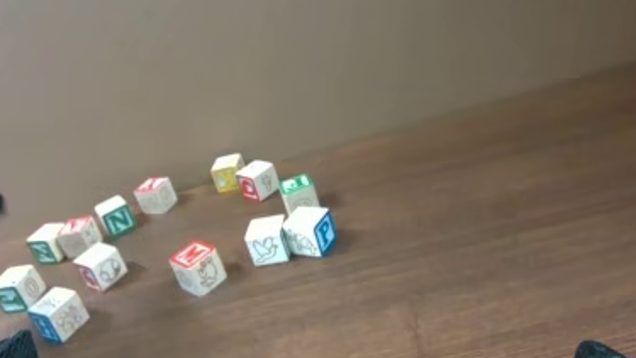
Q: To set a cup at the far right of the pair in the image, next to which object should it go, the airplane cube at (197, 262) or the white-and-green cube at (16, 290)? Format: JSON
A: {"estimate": "the airplane cube"}
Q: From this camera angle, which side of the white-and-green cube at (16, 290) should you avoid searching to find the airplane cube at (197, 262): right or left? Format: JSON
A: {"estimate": "left"}
